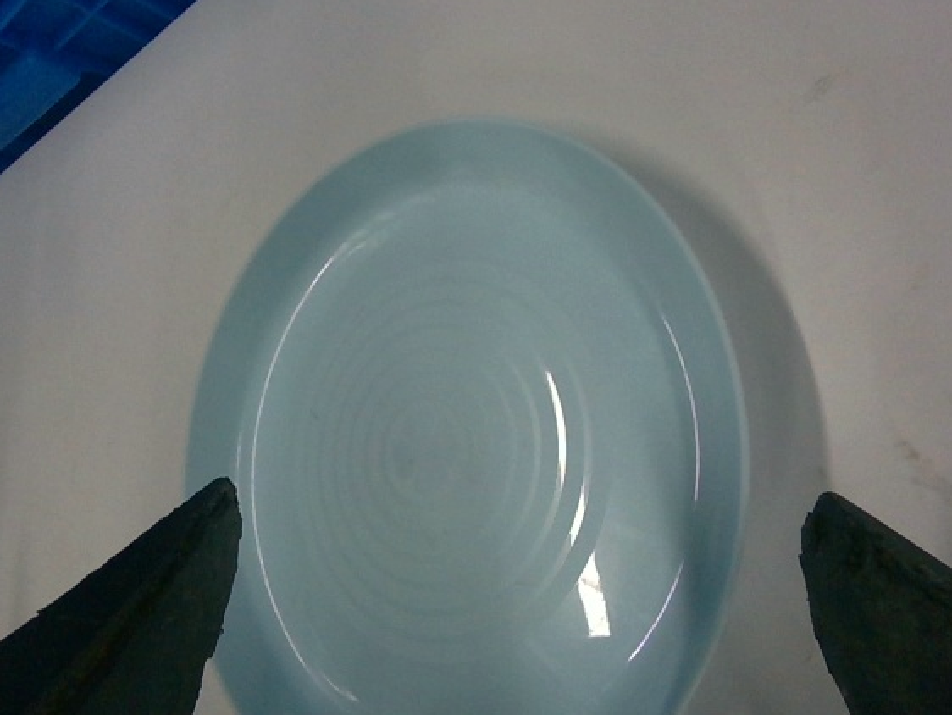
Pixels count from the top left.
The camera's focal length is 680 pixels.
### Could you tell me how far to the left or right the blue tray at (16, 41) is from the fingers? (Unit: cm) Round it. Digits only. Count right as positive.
-25

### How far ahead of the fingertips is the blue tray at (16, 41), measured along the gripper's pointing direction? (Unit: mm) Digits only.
316

